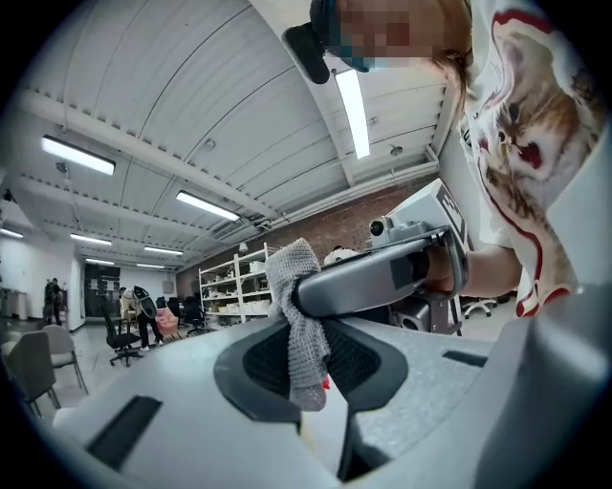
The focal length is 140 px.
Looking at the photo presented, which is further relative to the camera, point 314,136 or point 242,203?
point 242,203

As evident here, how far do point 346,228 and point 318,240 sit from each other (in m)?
0.67

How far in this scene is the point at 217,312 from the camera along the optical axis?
337.2 centimetres

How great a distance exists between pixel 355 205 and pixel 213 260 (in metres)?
5.02

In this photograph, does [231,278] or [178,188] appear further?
[231,278]

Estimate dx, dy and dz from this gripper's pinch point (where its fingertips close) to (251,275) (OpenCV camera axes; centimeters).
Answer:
(-128.2, 69.5, 303.2)

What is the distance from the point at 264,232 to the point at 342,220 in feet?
7.08

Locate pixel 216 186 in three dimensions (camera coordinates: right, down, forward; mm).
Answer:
(-1525, -943, 2102)

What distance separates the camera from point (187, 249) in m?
4.36

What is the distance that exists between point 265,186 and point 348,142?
169.7cm

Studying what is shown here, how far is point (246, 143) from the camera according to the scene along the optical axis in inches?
66.54

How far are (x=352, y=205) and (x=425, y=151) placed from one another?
1980 mm

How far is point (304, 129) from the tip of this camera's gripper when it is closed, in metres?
2.23

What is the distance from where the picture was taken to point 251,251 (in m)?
4.07

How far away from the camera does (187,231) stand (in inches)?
128.70

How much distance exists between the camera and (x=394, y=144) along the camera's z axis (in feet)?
6.72

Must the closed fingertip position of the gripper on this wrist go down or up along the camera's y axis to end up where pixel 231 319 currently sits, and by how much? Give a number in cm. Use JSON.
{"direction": "down", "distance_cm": 211.7}

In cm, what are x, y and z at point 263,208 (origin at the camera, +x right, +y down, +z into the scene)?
(-102.4, -79.3, 321.6)

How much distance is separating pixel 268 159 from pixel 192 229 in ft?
9.70

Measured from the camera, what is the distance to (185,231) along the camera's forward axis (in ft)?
10.55

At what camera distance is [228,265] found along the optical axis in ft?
12.35

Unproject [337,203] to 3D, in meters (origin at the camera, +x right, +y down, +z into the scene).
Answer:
(0.644, -0.861, 3.090)

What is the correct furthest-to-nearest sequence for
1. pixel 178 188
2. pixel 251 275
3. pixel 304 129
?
pixel 251 275 → pixel 178 188 → pixel 304 129

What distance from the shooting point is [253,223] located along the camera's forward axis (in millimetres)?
3551

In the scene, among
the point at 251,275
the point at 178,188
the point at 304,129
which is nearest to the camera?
the point at 304,129

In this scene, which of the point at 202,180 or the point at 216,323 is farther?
the point at 216,323

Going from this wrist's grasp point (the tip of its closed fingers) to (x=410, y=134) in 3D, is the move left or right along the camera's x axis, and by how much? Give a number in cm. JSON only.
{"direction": "right", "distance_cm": 175.7}
